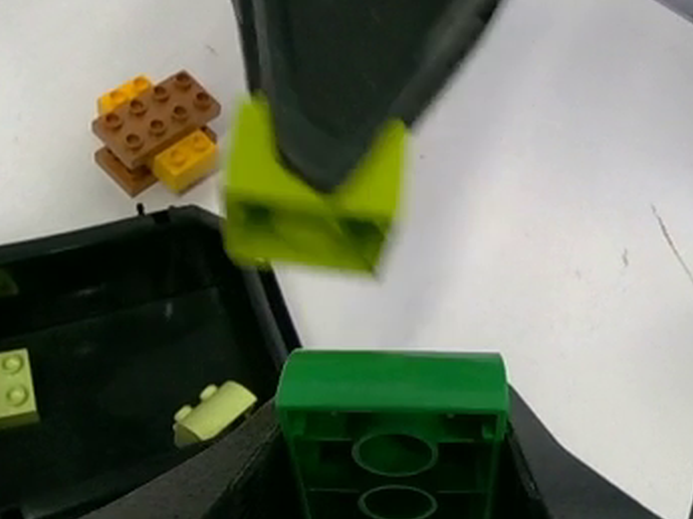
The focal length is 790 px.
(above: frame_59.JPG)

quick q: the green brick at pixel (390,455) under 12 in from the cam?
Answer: yes
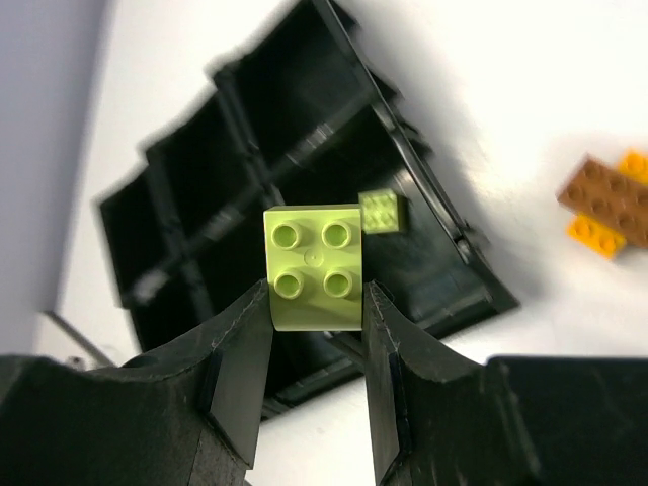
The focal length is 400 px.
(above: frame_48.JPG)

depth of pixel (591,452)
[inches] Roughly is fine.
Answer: 1 in
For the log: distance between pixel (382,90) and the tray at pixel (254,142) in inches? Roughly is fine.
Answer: 4 in
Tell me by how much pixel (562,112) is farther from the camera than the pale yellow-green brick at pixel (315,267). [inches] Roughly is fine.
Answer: 6 in
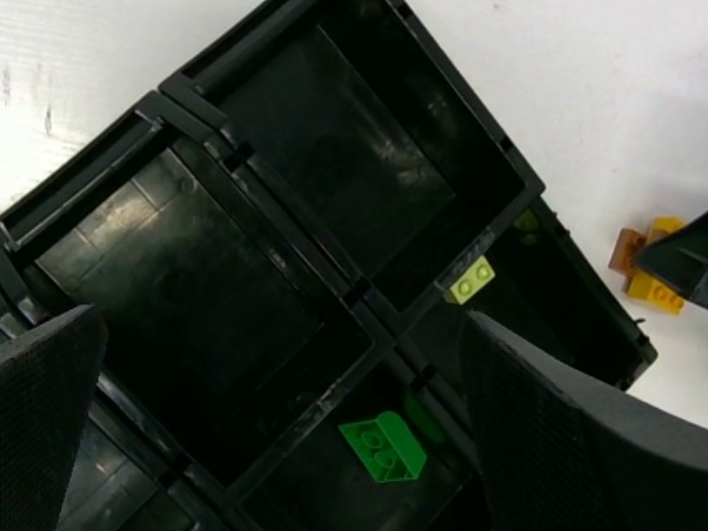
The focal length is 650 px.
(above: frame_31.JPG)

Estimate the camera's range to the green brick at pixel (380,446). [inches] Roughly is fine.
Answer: 16 in
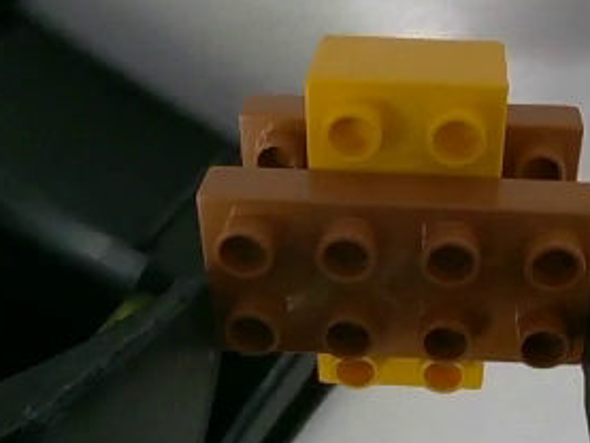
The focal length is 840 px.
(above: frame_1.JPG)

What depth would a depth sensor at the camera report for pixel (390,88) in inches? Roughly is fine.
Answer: 5 in
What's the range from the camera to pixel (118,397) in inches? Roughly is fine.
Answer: 4 in
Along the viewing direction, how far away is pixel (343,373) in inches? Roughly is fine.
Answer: 6 in
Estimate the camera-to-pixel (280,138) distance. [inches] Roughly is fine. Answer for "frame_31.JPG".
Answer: 15 in
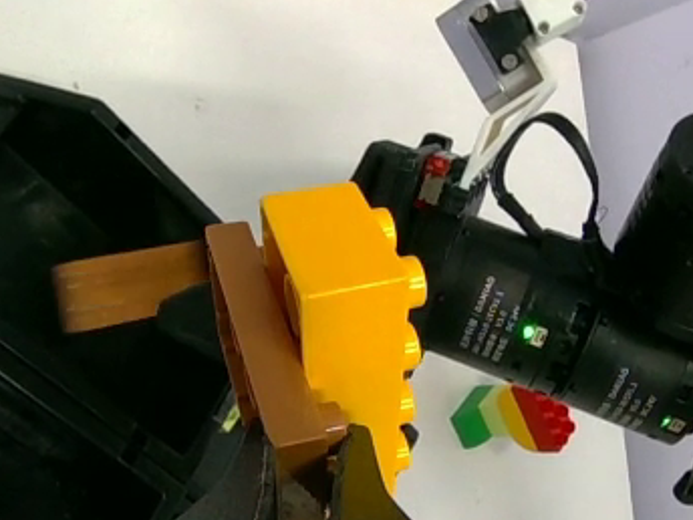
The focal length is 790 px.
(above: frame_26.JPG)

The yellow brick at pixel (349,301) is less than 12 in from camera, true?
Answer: yes
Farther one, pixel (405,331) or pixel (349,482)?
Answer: pixel (405,331)
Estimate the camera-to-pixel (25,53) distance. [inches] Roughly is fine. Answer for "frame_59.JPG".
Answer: 20 in
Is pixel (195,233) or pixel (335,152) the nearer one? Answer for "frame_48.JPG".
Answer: pixel (335,152)
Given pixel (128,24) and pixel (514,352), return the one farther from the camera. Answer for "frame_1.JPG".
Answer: pixel (128,24)
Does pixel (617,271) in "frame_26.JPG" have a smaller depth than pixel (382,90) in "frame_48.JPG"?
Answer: yes
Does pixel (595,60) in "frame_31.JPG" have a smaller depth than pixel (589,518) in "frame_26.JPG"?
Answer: yes
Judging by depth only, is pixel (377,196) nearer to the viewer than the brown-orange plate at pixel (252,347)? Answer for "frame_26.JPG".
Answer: no
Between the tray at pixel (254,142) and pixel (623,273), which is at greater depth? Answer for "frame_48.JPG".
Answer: the tray at pixel (254,142)
